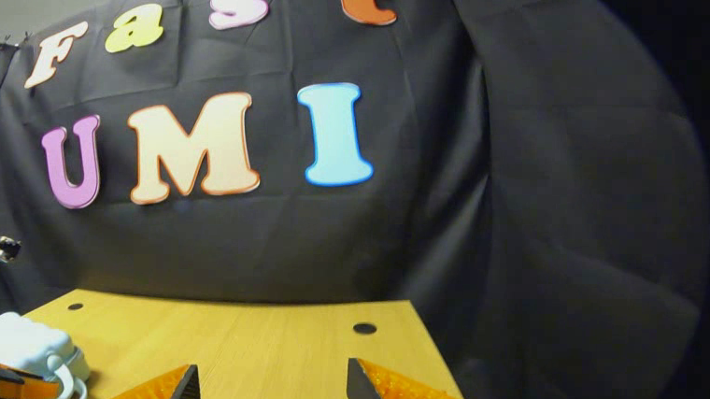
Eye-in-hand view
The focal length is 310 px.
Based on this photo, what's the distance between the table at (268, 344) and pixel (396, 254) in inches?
I'd say 16.7 inches.

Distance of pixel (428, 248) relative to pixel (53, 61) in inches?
Around 60.1 inches.

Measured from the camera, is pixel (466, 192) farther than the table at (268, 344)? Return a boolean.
true

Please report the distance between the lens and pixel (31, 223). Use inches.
The camera is 21.9 inches from pixel (31, 223).

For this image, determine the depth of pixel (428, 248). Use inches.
About 32.6 inches from the camera.

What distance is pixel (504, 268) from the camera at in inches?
Pixel (504, 268) sits about 30.2 inches away.

